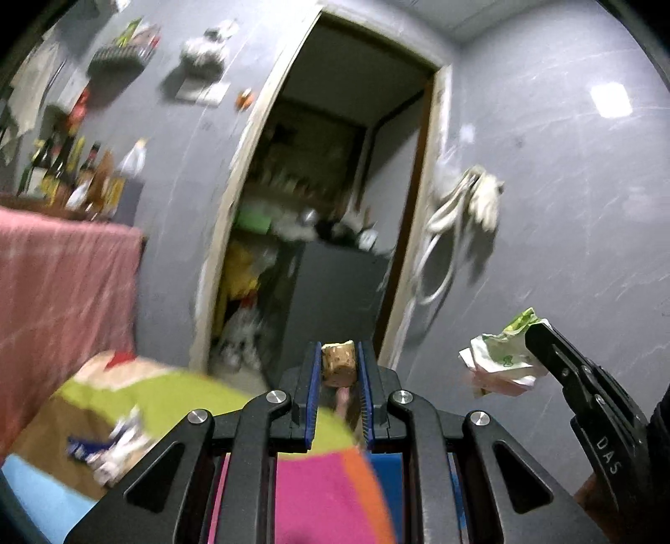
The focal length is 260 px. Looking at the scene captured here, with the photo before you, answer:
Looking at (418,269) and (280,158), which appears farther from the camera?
(280,158)

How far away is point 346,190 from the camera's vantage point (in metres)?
2.059

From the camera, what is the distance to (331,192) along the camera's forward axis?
205.8 cm

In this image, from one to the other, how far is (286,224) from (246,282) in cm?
56.8

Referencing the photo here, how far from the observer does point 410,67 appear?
985mm

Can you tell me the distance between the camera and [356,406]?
3.463ft

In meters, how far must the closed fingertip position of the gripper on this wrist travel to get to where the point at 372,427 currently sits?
0.063

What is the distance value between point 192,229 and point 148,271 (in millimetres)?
192

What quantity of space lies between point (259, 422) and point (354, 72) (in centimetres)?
189.3

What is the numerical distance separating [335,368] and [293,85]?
216.4cm

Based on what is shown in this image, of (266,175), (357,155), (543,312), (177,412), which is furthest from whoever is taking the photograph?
(357,155)

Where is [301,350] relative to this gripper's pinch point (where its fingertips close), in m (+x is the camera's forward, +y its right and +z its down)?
(1.082, -0.169, 0.296)

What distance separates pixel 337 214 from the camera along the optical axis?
207.7 centimetres

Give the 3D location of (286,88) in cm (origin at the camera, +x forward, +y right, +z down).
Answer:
(160.6, -40.4, -155.3)

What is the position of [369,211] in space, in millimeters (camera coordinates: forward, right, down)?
(1758, 237, -501)

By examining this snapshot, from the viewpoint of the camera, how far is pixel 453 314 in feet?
2.822

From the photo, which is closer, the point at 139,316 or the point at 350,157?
the point at 139,316

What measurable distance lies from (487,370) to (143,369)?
484 millimetres

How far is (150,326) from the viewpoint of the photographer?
63.8 centimetres

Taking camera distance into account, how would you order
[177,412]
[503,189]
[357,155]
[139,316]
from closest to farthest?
[177,412] < [139,316] < [503,189] < [357,155]

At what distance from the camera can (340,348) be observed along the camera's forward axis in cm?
11.5

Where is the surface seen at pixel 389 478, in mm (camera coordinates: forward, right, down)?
(437, 117, 435)

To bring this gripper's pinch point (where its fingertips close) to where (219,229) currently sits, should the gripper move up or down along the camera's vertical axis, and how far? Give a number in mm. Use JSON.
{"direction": "up", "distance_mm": 190}

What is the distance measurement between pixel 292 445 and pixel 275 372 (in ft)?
4.065

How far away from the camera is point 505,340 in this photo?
12.6cm

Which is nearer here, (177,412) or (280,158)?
(177,412)

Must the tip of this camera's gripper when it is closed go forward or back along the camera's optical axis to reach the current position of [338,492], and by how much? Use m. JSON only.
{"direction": "forward", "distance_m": 0.097}
